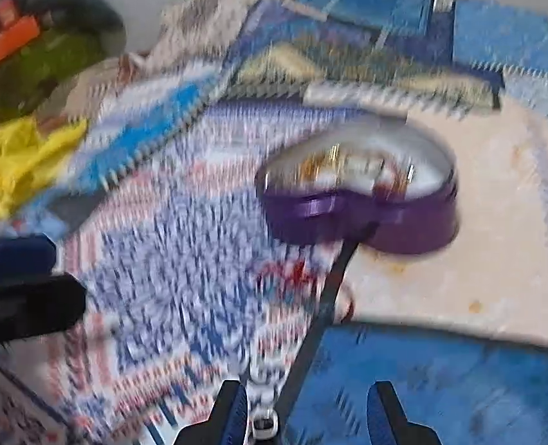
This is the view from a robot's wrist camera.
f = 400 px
Question: Taking depth into account, what's the distance between point (6, 326) and point (394, 10) in inches?
Answer: 31.2 inches or so.

Question: Range to point (359, 399) in inches?
Answer: Somewhere near 4.9 inches.

Question: Give the 3D distance separating point (359, 399) and point (277, 307). Report lengths in inches.
Answer: Somewhere around 2.3 inches.

Question: What's the 3D distance point (1, 163) to point (67, 261) in inches?
Answer: It comes to 20.1 inches.

Question: Give the depth of point (53, 371) relative to the camera. Report lengths in inches.
Answer: It's 5.9 inches away.

Question: In terms of depth, which comes first from the camera: point (67, 261) or point (277, 307)?
Answer: The nearer one is point (277, 307).

